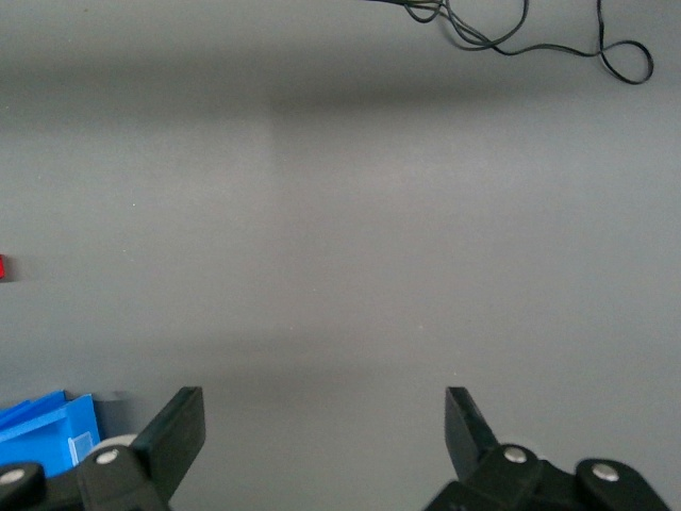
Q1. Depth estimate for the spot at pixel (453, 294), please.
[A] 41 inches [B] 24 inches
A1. [B]

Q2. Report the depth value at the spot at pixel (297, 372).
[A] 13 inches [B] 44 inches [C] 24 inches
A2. [C]

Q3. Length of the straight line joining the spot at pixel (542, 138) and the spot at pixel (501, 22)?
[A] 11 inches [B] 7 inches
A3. [B]

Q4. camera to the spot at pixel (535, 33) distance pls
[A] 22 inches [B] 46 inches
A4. [A]

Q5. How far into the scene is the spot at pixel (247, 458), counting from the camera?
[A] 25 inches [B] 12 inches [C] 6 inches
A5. [A]

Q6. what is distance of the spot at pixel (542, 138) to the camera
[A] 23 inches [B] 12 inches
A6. [A]

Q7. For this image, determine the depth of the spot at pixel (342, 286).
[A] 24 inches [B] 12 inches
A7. [A]

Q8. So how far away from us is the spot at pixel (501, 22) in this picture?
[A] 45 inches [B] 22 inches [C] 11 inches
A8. [B]

